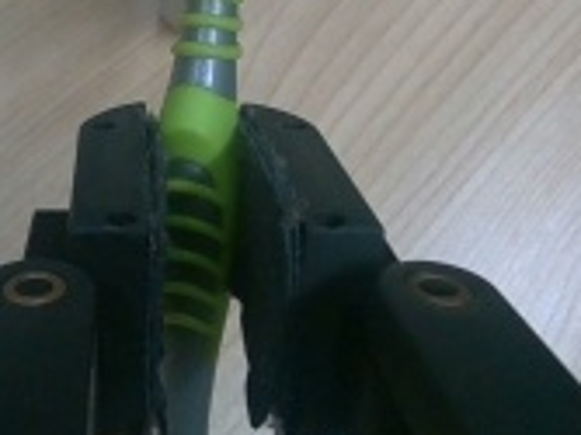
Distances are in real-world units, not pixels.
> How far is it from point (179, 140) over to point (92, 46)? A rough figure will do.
13 cm
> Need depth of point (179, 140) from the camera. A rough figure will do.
10 cm
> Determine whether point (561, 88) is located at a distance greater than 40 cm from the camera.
no
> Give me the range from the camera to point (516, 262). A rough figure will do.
23 cm
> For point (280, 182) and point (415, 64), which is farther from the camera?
point (415, 64)
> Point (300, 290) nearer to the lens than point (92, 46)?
yes
